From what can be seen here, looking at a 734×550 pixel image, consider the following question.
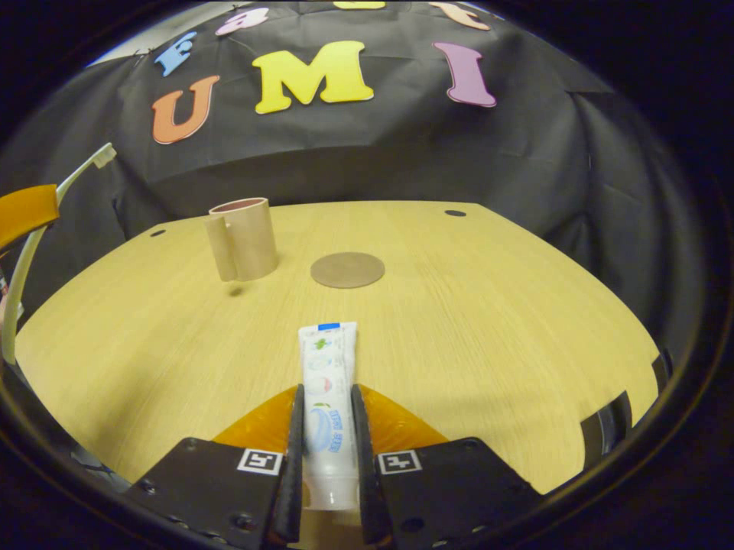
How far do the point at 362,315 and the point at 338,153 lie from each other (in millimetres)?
584

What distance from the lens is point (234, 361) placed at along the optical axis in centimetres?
17.4

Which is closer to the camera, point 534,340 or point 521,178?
point 534,340

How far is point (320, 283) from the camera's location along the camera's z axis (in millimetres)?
289

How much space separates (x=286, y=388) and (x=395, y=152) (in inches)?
26.80

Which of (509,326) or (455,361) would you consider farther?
(509,326)

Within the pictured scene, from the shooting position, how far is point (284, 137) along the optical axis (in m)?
0.580

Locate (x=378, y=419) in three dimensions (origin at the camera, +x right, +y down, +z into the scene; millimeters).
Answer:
(8, 77, 97)

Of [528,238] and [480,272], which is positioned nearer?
[480,272]

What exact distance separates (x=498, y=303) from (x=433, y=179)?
0.533m

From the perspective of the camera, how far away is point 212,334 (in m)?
0.202

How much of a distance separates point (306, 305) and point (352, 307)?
0.050 metres

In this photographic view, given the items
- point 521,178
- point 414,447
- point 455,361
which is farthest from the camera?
point 521,178

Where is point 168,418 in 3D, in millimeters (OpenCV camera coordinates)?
(-148, 127, 108)

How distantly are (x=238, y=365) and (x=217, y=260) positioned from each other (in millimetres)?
147

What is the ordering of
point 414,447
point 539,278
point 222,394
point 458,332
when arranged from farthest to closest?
point 539,278
point 458,332
point 222,394
point 414,447

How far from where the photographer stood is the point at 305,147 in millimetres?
603

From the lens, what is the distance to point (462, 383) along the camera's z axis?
0.525 feet

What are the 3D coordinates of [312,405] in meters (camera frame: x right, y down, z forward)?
(-0.027, 0.080, 0.113)

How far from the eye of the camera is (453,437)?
0.118 metres

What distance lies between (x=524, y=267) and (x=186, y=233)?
773 mm

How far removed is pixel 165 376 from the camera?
14.4cm

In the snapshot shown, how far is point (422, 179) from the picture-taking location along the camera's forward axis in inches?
25.62
